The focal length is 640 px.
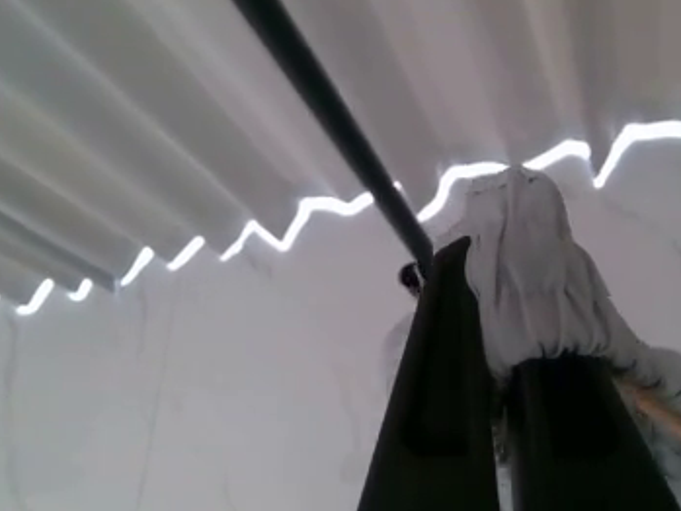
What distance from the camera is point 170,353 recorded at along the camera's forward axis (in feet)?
5.406

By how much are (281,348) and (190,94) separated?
0.595 meters

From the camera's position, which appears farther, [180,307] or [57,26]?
[180,307]

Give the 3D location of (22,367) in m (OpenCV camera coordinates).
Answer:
(-0.857, 0.311, 1.838)

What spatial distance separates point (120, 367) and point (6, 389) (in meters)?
0.369

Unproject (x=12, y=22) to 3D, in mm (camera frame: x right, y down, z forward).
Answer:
(-545, -393, 1155)

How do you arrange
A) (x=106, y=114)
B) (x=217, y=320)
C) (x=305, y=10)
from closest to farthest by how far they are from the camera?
(x=305, y=10)
(x=106, y=114)
(x=217, y=320)

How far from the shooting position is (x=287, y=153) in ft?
4.778

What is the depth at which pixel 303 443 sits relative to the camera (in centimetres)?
136.3

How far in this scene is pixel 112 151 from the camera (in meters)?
1.418

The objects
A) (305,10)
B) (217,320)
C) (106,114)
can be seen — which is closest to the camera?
(305,10)

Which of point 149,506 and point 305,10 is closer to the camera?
point 305,10

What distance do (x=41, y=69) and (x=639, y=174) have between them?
3.953 ft

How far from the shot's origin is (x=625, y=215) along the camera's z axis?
1283mm

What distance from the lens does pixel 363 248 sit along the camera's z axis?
1538 millimetres

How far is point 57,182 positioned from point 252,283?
489 millimetres

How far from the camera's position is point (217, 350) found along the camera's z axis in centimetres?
158.7

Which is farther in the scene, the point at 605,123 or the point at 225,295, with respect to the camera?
the point at 225,295

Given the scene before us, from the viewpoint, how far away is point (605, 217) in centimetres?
130.1

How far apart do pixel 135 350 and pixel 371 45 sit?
3.293 ft

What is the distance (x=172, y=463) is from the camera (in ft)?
4.885

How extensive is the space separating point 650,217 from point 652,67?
305 mm

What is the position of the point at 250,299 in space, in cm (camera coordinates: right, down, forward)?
(-21.6, 11.3, 161.8)
